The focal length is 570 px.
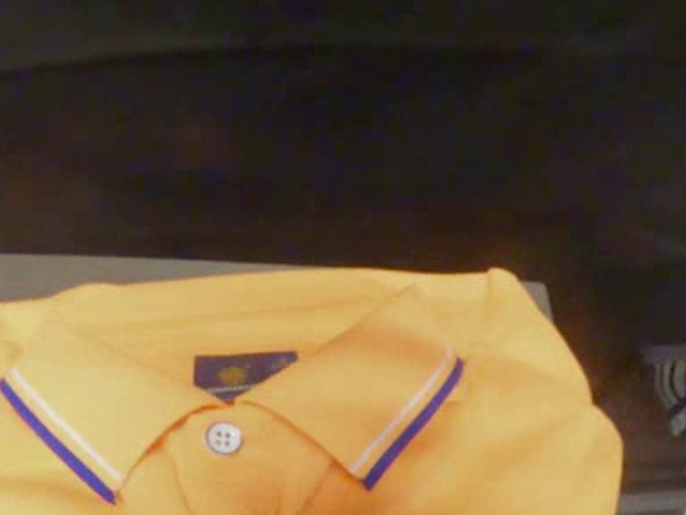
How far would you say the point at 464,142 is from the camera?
59.7 centimetres

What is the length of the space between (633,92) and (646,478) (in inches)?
17.22

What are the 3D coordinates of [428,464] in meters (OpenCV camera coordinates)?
(0.028, 0.071, 0.163)

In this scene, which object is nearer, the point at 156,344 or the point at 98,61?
the point at 156,344

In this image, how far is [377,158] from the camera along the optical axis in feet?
2.007

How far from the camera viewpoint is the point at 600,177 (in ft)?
2.121

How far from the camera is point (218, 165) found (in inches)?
23.71

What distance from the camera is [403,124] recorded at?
0.574 metres

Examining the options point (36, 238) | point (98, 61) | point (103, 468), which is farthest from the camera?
point (36, 238)

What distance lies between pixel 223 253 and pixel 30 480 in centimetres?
59.5

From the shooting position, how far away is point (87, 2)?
1.335ft

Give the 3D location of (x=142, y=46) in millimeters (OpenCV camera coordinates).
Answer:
(-170, -225, 461)

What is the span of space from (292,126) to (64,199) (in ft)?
0.952

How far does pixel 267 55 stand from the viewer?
486mm

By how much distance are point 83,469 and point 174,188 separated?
1.704ft

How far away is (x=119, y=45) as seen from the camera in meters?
0.454

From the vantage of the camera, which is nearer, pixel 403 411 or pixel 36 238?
pixel 403 411

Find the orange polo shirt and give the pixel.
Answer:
[193,503]
